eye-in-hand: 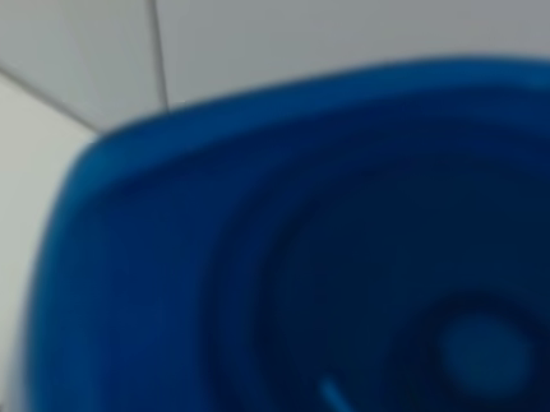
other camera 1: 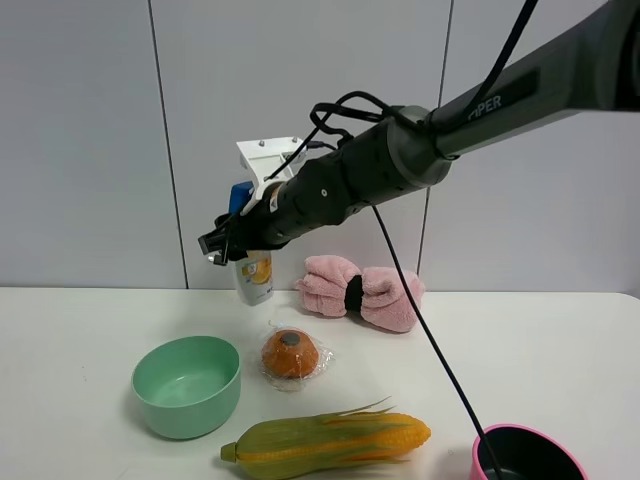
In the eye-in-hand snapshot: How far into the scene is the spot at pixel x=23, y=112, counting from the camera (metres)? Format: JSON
{"result_m": 0.357}

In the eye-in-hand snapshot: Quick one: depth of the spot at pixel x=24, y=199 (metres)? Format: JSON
{"result_m": 0.328}

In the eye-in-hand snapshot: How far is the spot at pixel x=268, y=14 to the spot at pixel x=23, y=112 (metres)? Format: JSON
{"result_m": 0.175}

